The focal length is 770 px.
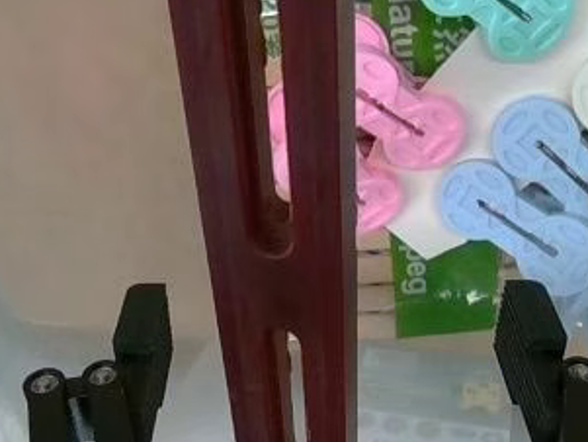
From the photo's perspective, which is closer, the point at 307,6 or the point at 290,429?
the point at 307,6

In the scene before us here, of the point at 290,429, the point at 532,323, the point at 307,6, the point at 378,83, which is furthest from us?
the point at 378,83

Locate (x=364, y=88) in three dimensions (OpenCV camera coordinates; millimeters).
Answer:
(19, -36, 212)

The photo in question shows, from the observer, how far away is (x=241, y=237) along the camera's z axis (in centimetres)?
9.3

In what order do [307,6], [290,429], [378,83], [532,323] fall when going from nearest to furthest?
[307,6] < [290,429] < [532,323] < [378,83]

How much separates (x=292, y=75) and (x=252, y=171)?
0.046ft

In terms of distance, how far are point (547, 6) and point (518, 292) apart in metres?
0.08

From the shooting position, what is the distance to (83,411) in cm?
15.0

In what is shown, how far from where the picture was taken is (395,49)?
22.5 cm

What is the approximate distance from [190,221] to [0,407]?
163mm

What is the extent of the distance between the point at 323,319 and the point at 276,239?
0.01m

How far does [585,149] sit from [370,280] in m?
0.09

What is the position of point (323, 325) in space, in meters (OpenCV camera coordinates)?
(0.004, 0.014, 0.100)

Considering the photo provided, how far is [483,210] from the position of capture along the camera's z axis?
232 mm

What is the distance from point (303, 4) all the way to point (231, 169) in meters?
0.02

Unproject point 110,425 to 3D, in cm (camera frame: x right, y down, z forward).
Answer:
(-3.5, 3.9, 14.4)

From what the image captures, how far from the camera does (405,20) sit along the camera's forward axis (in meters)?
0.22

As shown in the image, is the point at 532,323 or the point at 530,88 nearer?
the point at 532,323

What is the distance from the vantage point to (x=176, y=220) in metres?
0.34

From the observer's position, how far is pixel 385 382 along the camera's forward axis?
0.935ft

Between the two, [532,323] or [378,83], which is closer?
[532,323]

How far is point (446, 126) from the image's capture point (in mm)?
222

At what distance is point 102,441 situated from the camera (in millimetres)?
142
